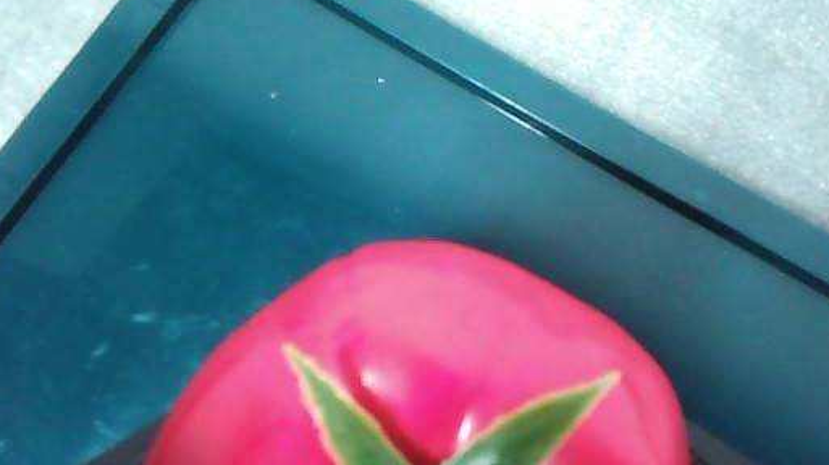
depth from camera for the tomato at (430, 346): 96 mm
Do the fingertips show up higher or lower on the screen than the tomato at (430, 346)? lower
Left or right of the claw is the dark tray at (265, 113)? left
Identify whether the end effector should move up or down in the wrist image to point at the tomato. up
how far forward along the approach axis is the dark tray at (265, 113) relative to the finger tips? 62 mm
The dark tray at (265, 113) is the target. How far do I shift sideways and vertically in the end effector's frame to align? 34 mm left; 43 mm up
